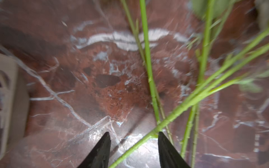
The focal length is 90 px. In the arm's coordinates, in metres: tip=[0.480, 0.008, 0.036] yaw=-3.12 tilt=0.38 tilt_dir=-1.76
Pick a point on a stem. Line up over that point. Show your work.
Stem: pixel (181, 107)
Where the gripper would land: (131, 126)
Offset right in the image ≈ 0.063 m
Offset up in the image ≈ 0.020 m
Image right, in the arm's axes = (cos(yaw), sin(yaw)) = (cos(-3.12), sin(-3.12)) = (-1.000, -0.022)
Image up, in the arm's axes = (-sin(yaw), cos(yaw)) = (0.022, -1.000)
Move = offset right × image right + offset up × image up = 0.063 × (-1.000, -0.022) + 0.020 × (0.022, -1.000) = (-0.063, -0.021) m
Goal = tip + move = (0.480, 0.008) + (-0.063, -0.021) = (0.417, -0.013) m
Length of the move = √((-0.063)² + (-0.021)²) = 0.066 m
Lined up before the move (within 0.02 m)? 0.066 ≥ 0.02, so no
